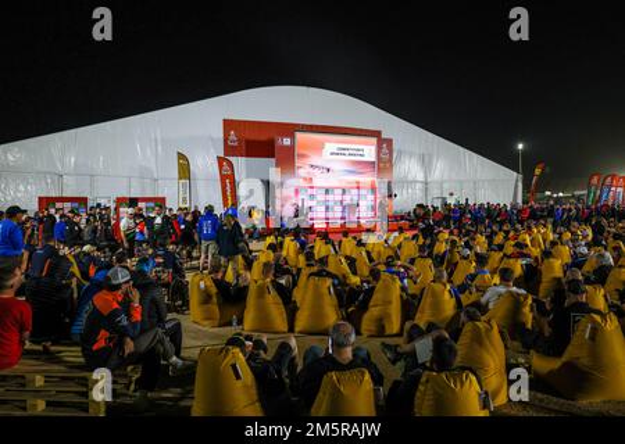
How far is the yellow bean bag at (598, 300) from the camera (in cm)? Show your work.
Opposite edges: (597, 284), (597, 309)
True span ≈ 30.1 cm
Span in the image = 309 - 284 = 25 px
Focal length ≈ 480 px
Distance from the camera = focal length · true span / span in the image = 480 · 30.1 / 25 = 577.9 cm
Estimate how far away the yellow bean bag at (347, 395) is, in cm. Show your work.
Opposite edges: (310, 411), (376, 411)
True span ≈ 40.4 cm
Span in the image = 376 - 310 = 66 px
Distance from the camera = focal length · true span / span in the image = 480 · 40.4 / 66 = 293.8 cm
